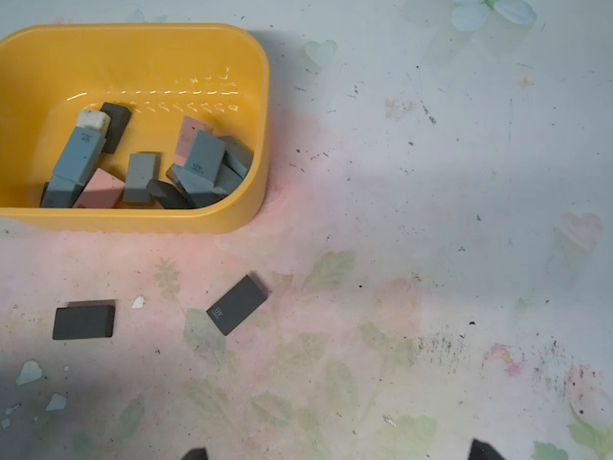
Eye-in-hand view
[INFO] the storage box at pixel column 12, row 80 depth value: 11.9 inches
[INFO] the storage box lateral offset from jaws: Left by 11.1 inches
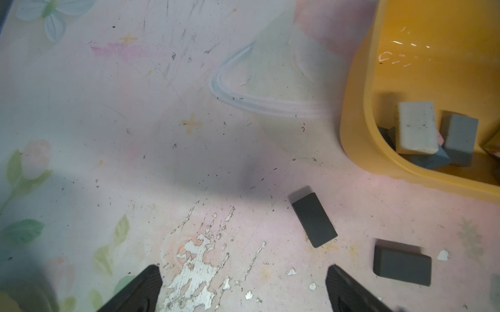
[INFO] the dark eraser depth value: 6.8 inches
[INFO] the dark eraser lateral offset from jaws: Right by 2.6 inches
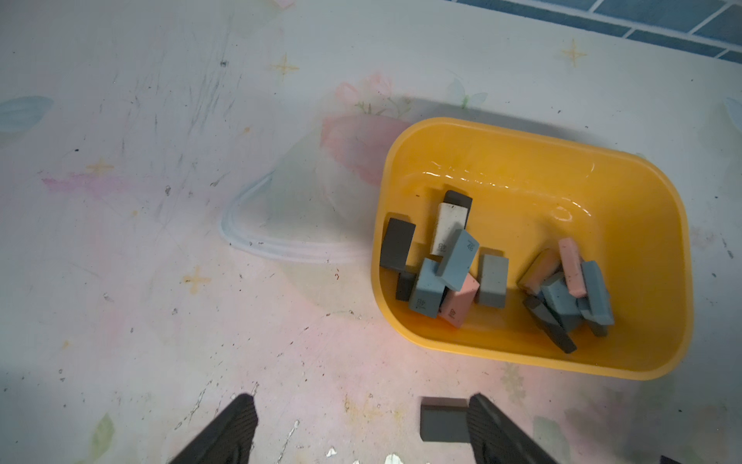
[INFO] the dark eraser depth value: 8.8 inches
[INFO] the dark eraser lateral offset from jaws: Right by 2.6 inches
